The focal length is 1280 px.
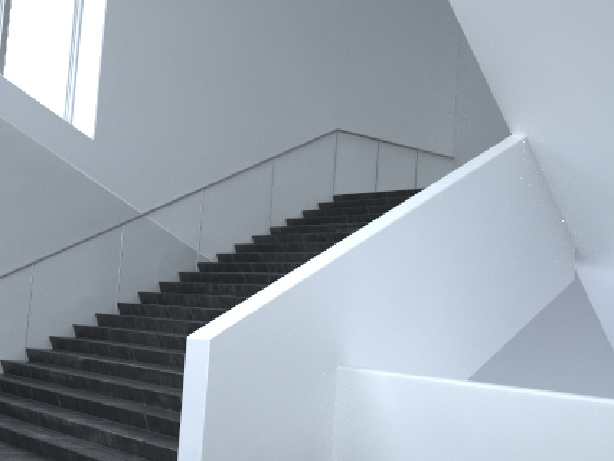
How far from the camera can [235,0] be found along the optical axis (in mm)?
19433

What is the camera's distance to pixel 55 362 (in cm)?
1571

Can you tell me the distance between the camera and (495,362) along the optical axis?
2245 centimetres

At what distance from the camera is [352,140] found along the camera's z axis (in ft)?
70.9

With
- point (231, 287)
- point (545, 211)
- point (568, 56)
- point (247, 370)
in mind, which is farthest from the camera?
point (231, 287)

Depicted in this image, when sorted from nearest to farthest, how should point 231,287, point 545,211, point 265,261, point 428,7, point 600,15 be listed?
point 600,15
point 545,211
point 231,287
point 265,261
point 428,7

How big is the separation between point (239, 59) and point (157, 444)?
385 inches

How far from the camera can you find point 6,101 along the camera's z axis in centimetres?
1619

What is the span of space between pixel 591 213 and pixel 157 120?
254 inches

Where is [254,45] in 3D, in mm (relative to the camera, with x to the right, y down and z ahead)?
(-816, -2882, 19758)

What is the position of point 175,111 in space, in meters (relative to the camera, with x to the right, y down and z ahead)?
(-1.92, -1.73, 18.48)

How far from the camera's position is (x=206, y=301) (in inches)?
643

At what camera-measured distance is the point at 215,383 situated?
9.73m

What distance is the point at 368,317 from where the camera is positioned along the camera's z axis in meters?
11.7

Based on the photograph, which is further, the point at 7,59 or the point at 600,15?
the point at 7,59

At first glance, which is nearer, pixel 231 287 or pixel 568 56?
pixel 568 56

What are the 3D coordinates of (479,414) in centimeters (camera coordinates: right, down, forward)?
(125, 134, 966)

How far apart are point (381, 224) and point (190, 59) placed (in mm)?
7537

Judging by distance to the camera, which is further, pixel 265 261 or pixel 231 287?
pixel 265 261

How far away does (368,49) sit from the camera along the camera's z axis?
2193 centimetres

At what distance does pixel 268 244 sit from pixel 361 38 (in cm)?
493

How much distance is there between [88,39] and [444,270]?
23.3ft

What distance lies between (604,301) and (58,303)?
7032 millimetres
